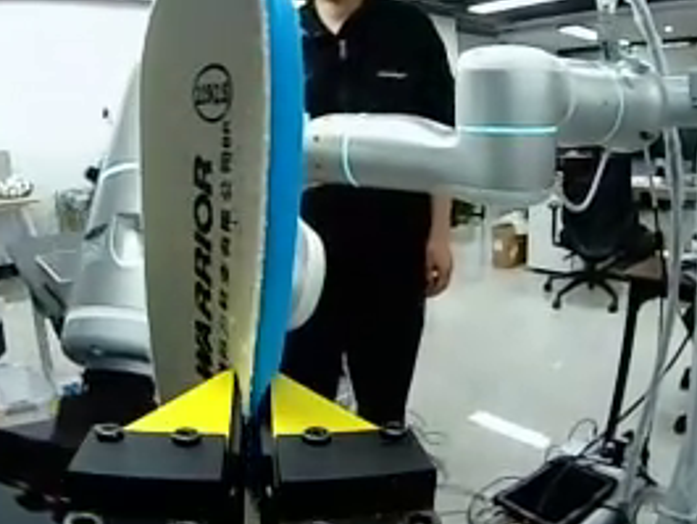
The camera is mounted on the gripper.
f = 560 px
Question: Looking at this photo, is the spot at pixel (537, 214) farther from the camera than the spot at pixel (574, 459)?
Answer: yes

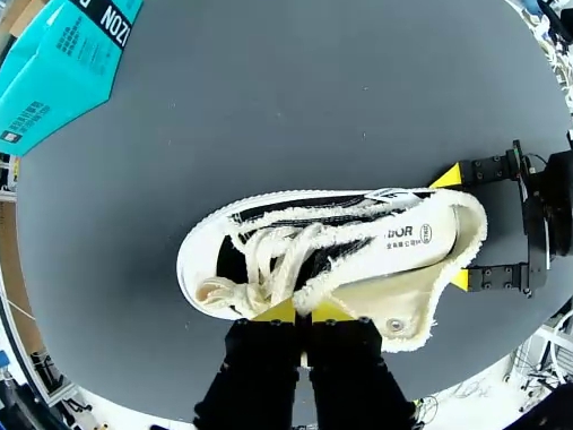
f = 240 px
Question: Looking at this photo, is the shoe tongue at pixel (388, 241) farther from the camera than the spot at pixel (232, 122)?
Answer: no

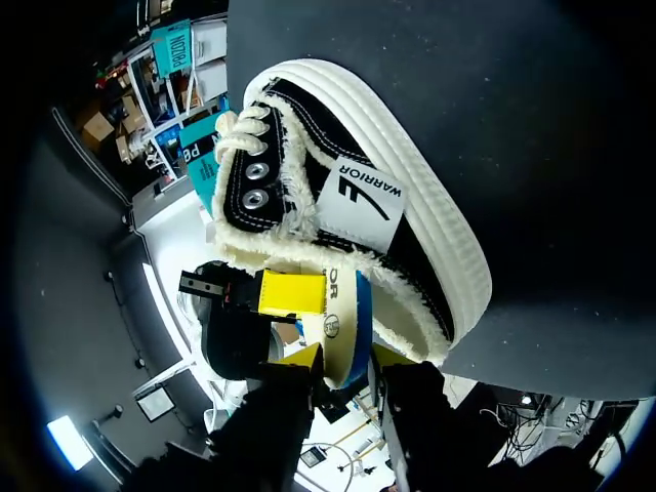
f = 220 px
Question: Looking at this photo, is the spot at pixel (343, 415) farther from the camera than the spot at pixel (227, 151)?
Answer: yes

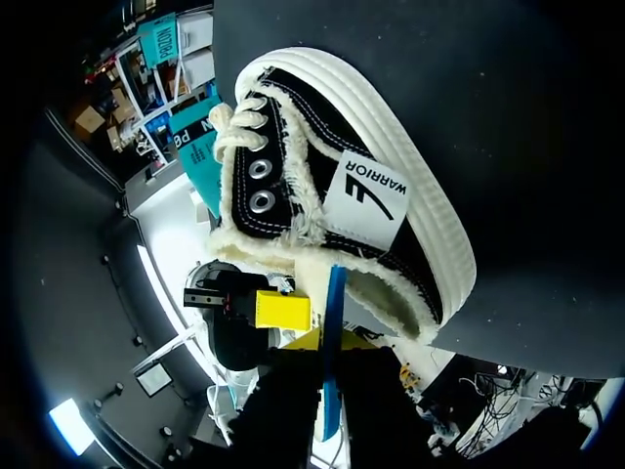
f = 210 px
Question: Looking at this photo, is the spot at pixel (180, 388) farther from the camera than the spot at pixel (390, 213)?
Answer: yes

